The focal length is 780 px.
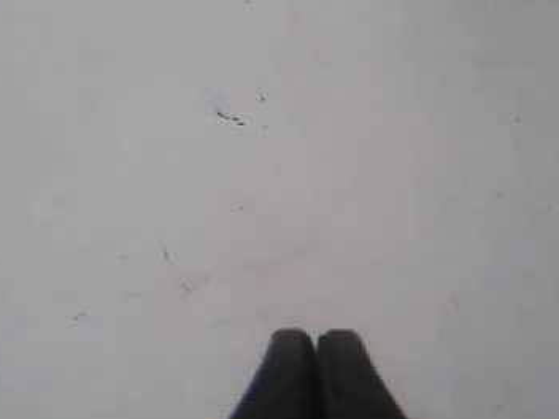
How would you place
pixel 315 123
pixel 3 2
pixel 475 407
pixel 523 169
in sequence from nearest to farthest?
pixel 475 407 → pixel 523 169 → pixel 315 123 → pixel 3 2

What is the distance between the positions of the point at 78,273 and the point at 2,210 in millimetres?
45

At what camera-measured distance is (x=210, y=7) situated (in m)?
0.365

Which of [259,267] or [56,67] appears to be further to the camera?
[56,67]

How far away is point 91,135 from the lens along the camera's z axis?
0.313 metres

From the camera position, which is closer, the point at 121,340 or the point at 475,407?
the point at 475,407

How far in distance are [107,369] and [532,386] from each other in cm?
12.6

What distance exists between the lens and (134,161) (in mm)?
301

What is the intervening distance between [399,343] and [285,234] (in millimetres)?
57

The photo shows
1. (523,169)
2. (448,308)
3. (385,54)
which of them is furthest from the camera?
(385,54)

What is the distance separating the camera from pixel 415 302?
0.812 ft

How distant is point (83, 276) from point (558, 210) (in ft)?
0.536

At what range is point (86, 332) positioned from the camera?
0.825ft

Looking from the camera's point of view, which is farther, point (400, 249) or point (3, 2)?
point (3, 2)

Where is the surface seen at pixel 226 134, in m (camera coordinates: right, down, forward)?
(-0.021, -0.030, 0.307)

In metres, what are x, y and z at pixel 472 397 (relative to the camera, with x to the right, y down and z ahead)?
(0.055, 0.054, 0.225)

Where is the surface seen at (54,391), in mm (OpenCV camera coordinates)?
(-67, 54, 239)

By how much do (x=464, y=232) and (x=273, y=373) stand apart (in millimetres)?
176

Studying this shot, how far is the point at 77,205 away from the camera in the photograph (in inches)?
11.34

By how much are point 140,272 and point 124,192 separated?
0.038 m

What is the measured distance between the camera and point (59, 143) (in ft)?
1.019

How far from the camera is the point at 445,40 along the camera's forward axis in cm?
33.4

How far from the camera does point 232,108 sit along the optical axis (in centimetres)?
31.6
